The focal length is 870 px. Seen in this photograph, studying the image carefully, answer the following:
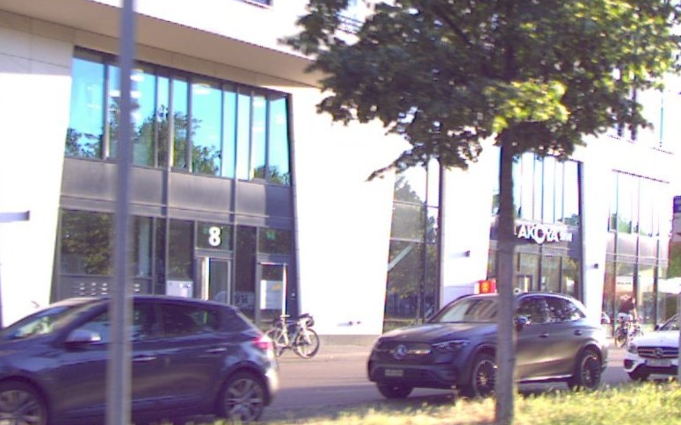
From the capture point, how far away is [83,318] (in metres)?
8.32

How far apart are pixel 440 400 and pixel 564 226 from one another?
23619 millimetres

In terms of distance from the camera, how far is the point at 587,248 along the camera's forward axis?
117 feet

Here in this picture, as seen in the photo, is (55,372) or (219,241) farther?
(219,241)

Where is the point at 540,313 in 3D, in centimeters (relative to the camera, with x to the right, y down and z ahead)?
(316, 156, 1396)

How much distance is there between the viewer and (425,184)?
29070mm

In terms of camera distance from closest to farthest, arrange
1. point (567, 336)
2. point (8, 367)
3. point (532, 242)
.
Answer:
1. point (8, 367)
2. point (567, 336)
3. point (532, 242)

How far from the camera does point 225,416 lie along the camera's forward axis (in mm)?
7858

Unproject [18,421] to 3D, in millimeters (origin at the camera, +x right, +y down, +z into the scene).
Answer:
(-2916, 1805, 7584)

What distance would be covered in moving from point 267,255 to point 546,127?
14.0 meters

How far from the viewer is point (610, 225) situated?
36.7 metres

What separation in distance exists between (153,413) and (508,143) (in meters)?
4.69

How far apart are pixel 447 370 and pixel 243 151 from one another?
1304 centimetres

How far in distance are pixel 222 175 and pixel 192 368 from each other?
1471 cm

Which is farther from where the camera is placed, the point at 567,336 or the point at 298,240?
the point at 298,240

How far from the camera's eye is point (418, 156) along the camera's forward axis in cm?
933

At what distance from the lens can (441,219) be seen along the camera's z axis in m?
29.6

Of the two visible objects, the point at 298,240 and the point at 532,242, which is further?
the point at 532,242

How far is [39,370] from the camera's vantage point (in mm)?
7756

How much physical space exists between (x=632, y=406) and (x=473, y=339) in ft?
8.19

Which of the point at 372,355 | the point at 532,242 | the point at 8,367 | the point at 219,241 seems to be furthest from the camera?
the point at 532,242

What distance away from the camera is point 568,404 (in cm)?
1087

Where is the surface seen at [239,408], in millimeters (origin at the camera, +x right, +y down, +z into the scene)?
(-1105, 2054, 9285)
